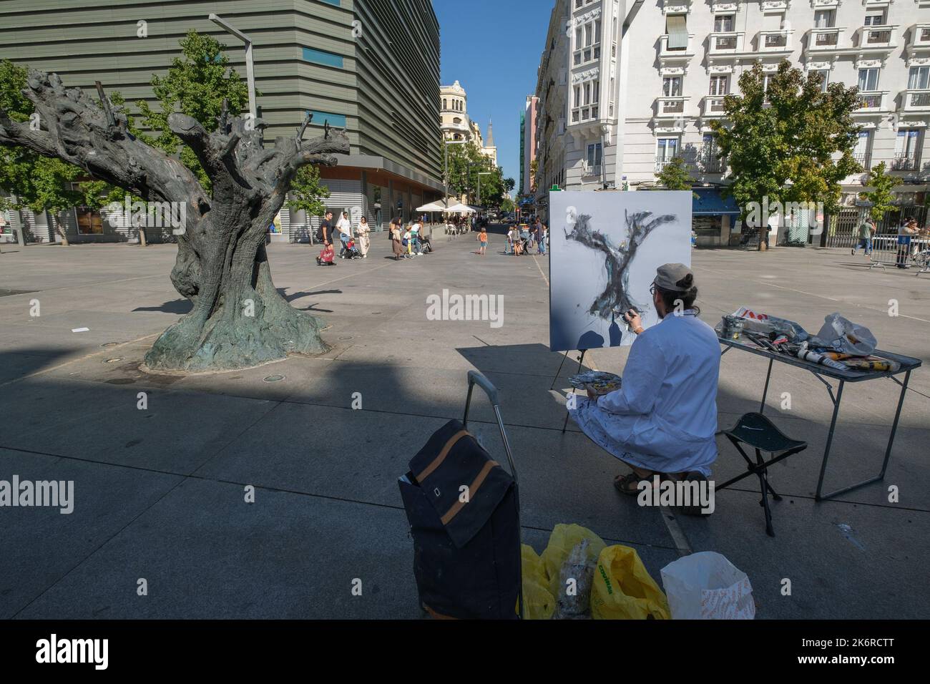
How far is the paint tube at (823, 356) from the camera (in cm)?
379.1
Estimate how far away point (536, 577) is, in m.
2.492
